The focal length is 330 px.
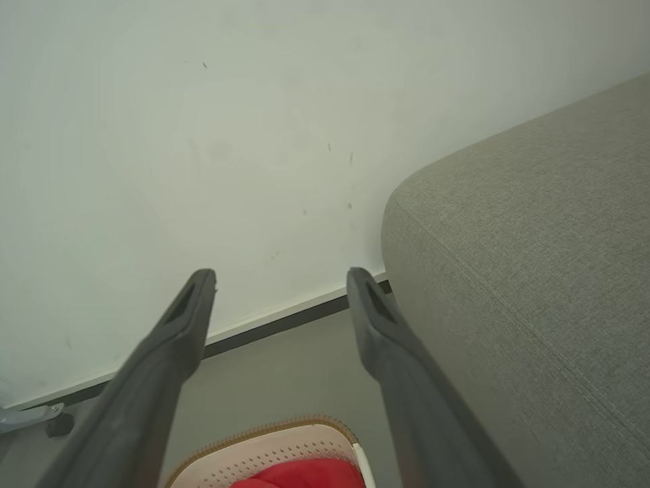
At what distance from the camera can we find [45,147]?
53.4 centimetres

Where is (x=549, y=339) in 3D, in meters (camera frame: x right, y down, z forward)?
(0.166, 0.070, 0.248)

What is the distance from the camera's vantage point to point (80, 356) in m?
0.736

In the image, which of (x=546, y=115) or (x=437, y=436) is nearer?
(x=437, y=436)

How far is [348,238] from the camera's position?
0.706 metres

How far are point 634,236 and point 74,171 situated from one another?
76.6 centimetres

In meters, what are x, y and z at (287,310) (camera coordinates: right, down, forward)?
(-0.088, 0.155, 0.754)

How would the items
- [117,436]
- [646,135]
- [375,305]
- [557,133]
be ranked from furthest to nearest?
[557,133]
[646,135]
[375,305]
[117,436]

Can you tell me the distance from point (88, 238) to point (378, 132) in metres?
0.603

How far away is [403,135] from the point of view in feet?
2.064

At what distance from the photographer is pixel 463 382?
1.136 ft

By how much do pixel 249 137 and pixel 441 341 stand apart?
45.3cm

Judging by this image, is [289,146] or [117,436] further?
[289,146]

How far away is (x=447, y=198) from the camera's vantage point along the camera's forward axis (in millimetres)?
417

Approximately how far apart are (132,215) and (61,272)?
0.722 feet

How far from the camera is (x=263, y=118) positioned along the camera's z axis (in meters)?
0.576

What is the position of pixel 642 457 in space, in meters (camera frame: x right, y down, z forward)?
(0.182, 0.121, 0.181)

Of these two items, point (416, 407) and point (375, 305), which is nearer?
point (416, 407)

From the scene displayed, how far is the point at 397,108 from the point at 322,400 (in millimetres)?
552

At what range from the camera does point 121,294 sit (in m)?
0.680

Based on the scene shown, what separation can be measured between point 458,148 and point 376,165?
15.5 centimetres

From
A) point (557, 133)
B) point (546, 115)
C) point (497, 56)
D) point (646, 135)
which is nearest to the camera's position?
point (646, 135)

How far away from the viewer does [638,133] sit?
1.150ft
